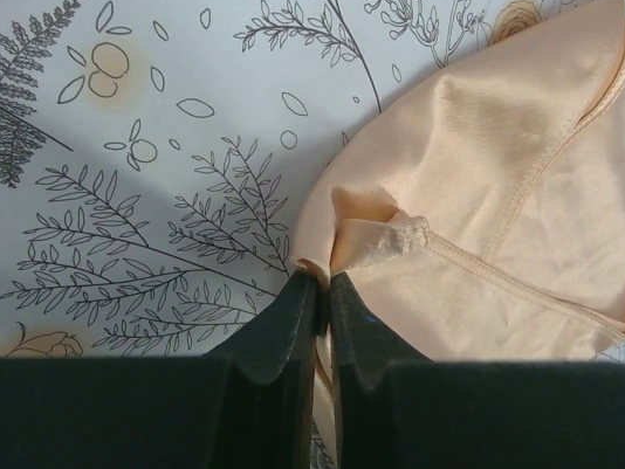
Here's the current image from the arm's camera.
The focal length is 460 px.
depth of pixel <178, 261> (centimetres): 14.2
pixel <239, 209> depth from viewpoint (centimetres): 14.8
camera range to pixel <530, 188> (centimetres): 21.5
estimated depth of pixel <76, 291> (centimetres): 12.9
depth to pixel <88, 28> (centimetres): 11.0
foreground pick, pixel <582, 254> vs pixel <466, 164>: pixel <466, 164>
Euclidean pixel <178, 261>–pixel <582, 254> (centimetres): 24.6
